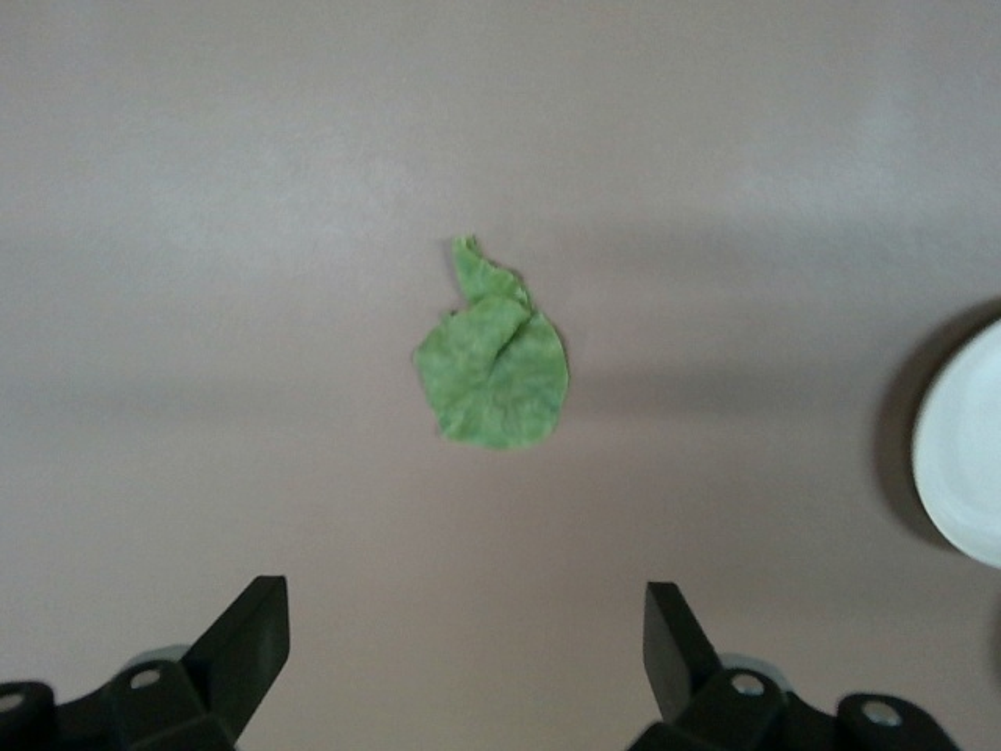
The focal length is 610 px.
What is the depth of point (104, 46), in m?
0.38
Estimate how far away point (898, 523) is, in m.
0.45
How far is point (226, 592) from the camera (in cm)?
47.2
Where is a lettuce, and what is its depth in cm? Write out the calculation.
Location: (493, 355)
Endpoints: (467, 441), (523, 282)
Size in pixels = sqrt((523 - 467)^2 + (441 - 282)^2) = 169 px
Actual size ≈ 12.1 cm
Distance from the camera = focal length * actual size / size in pixels = 610 * 12.1 / 169 = 43.7 cm
